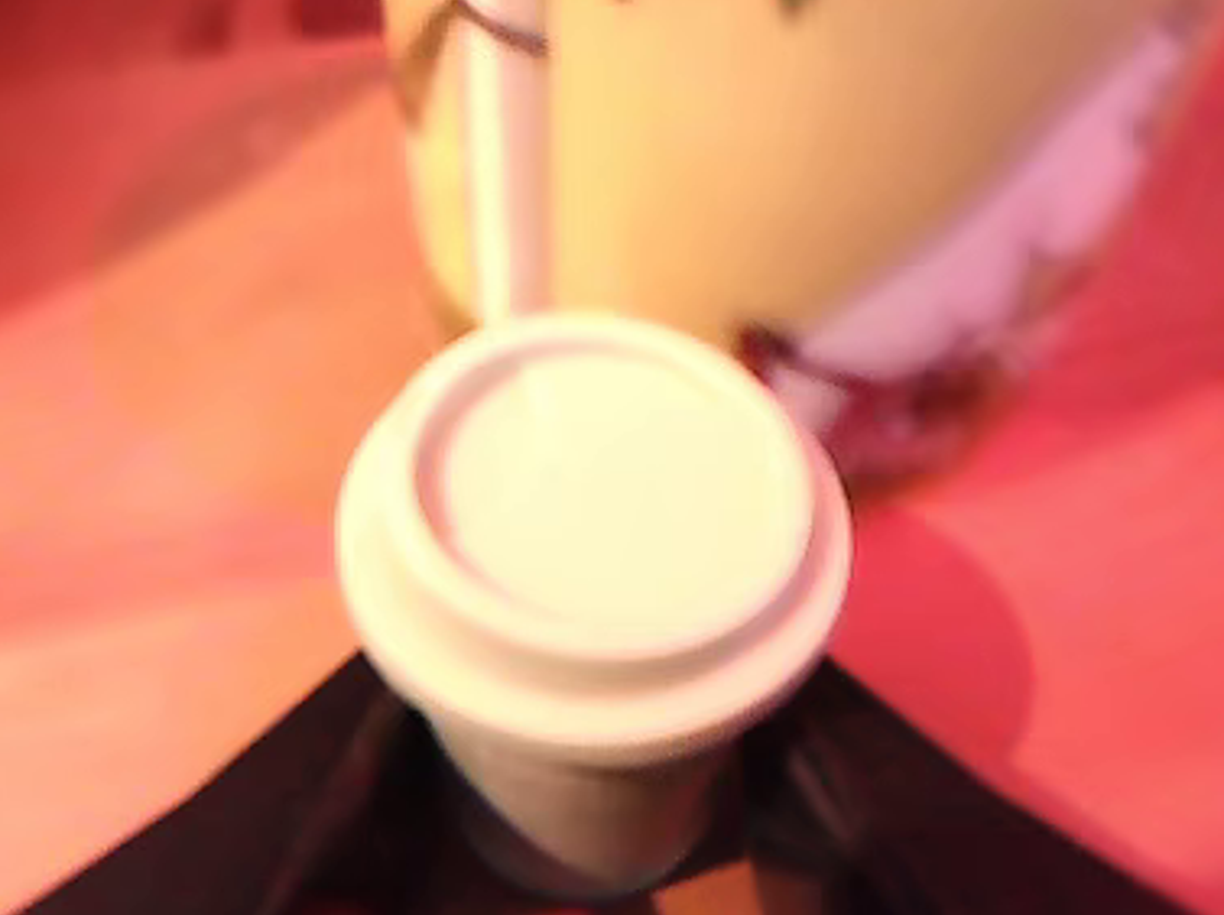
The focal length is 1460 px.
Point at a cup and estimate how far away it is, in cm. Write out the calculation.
Pixel: (592, 536)
Endpoints: (363, 445), (765, 715)
Size in the image = √((765 − 363)² + (715 − 445)²) = 484 px
Physical size ≈ 3.4 cm
Depth = focal length × physical size / size in the image = 1460 × 3.4 / 484 = 10.3 cm
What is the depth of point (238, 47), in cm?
20.9
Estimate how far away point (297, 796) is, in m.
0.094
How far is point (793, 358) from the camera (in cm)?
12.7
